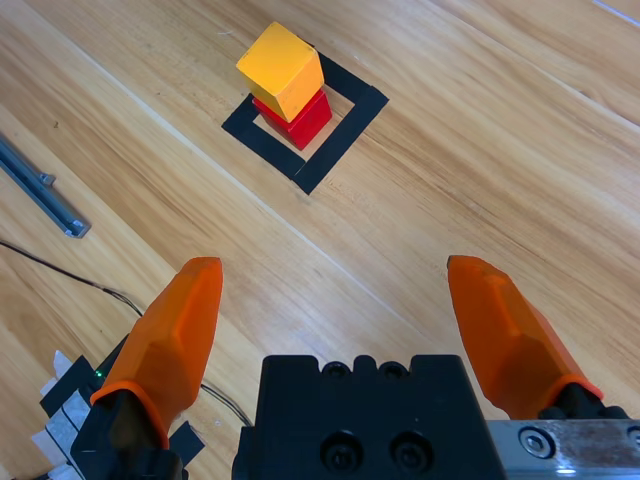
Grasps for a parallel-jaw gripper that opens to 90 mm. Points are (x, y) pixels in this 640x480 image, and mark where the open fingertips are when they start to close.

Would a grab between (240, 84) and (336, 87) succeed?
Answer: Yes

